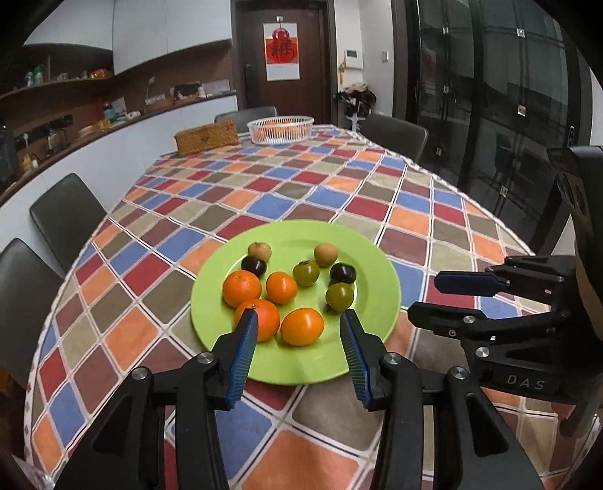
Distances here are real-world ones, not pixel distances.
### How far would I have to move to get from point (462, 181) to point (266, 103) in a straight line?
about 190.9 centimeters

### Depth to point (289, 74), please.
about 180.1 centimeters

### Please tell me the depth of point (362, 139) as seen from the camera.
about 80.7 centimeters

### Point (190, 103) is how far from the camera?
about 141.5 centimeters

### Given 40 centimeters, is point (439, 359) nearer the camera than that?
yes

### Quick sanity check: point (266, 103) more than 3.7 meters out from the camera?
no

